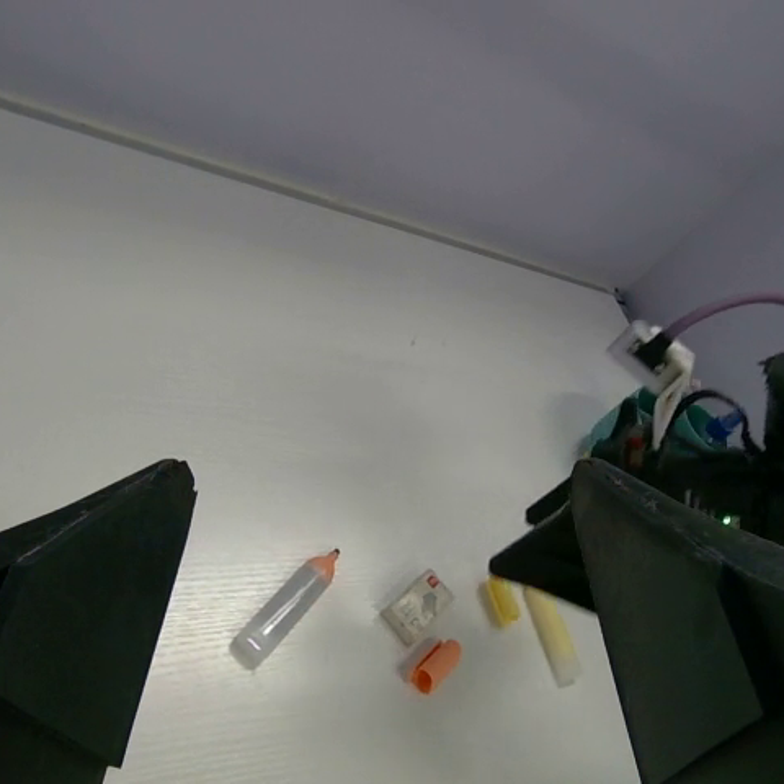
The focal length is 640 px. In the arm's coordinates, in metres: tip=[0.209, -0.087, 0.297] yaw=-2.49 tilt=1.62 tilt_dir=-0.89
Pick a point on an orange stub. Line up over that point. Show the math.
Orange stub: pixel (441, 660)
Where the gripper would land: (122, 751)
Error right in the picture ~ 0.194 m
Error up in the picture ~ 0.078 m
Picture right, in the arm's axes = (cos(yaw), sin(yaw)) = (cos(-2.49), sin(-2.49)) = (-0.795, -0.606)
Picture up, in the arm's axes = (-sin(yaw), cos(yaw)) = (0.606, -0.795)
Move = error right * picture right + error up * picture up = 0.194 * (-0.795, -0.606) + 0.078 * (0.606, -0.795) = (-0.107, -0.180) m
New position = tip + move = (0.209, -0.087) + (-0.107, -0.180) = (0.102, -0.267) m
Length of the move = sqrt((-0.107)**2 + (-0.180)**2) = 0.209 m
Lined up before moving (within 0.02 m)? 0.209 >= 0.02, so no
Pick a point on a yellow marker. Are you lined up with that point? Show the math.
Yellow marker: pixel (500, 595)
Where the gripper would land: (122, 751)
Error right in the picture ~ 0.256 m
Error up in the picture ~ 0.143 m
Picture right, in the arm's axes = (cos(yaw), sin(yaw)) = (cos(-2.49), sin(-2.49)) = (-0.795, -0.606)
Picture up, in the arm's axes = (-sin(yaw), cos(yaw)) = (0.606, -0.795)
Move = error right * picture right + error up * picture up = 0.256 * (-0.795, -0.606) + 0.143 * (0.606, -0.795) = (-0.117, -0.269) m
New position = tip + move = (0.209, -0.087) + (-0.117, -0.269) = (0.092, -0.356) m
Length of the move = sqrt((-0.117)**2 + (-0.269)**2) = 0.293 m
Lined up (within 0.02 m)? 0.293 >= 0.02, so no
